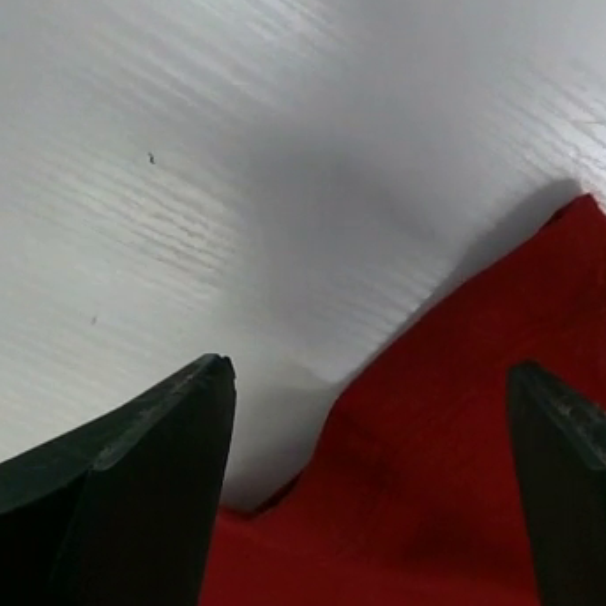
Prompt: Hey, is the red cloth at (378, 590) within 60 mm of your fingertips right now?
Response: no

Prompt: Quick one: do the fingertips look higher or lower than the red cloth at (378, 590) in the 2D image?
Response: higher

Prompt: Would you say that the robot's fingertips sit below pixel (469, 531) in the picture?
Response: no

